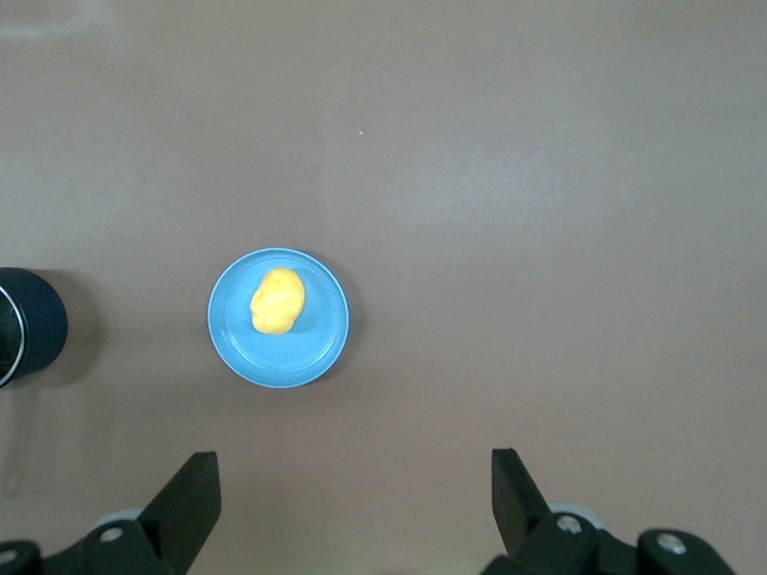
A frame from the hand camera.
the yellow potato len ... 93 millimetres
